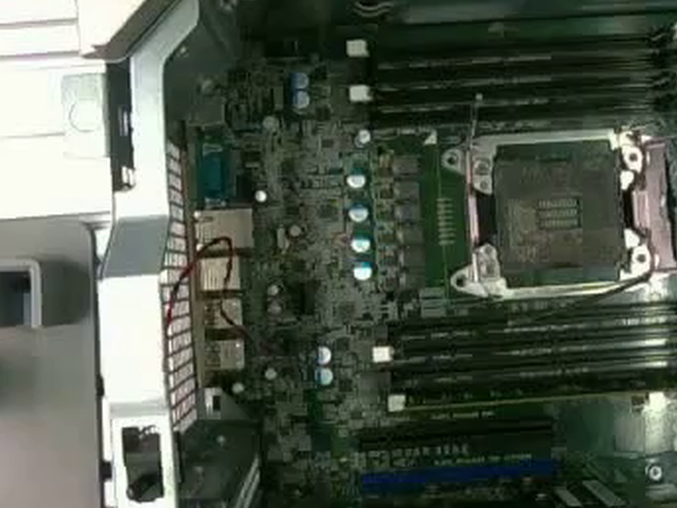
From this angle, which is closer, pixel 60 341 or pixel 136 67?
pixel 136 67

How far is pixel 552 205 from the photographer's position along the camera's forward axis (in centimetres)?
35.5

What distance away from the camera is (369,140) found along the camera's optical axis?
1.172 ft

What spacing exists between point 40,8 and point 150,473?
26.6 cm

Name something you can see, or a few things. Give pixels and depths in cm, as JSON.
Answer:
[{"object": "socket", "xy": [550, 209], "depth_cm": 35.5}]

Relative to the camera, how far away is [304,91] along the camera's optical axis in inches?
14.06

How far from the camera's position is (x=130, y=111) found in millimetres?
224

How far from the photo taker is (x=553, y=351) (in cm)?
35.4

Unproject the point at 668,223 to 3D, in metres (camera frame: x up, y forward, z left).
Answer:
(0.014, 0.346, -0.149)

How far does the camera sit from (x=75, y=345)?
0.372 m

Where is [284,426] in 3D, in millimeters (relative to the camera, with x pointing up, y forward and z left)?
(-78, 356, 24)

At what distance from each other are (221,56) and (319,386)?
0.505 ft

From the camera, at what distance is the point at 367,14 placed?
1.134ft

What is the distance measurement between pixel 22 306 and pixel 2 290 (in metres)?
0.018

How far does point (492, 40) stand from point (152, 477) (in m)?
0.250

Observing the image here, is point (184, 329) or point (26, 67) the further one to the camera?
point (26, 67)

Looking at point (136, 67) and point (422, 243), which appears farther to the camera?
point (422, 243)

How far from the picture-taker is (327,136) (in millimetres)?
359
